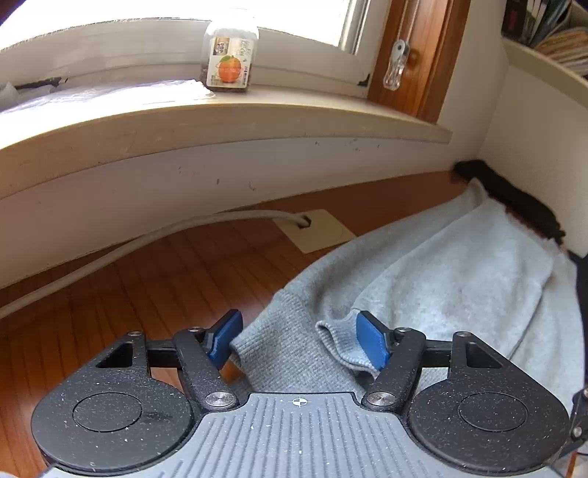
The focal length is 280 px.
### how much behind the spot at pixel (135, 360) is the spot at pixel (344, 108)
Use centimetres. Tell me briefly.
Something like 15.7 cm.

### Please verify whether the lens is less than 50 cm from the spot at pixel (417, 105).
Yes

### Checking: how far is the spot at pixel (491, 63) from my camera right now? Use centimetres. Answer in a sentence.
That's 48.3 cm.

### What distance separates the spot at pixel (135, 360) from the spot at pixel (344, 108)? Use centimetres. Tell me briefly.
Just about 24.8 cm.

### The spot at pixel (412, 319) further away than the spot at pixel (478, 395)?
Yes

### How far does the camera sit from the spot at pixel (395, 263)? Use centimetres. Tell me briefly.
Looks like 23.2 cm.

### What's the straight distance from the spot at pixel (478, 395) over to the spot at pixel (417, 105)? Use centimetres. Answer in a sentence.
They're about 43.7 cm apart.

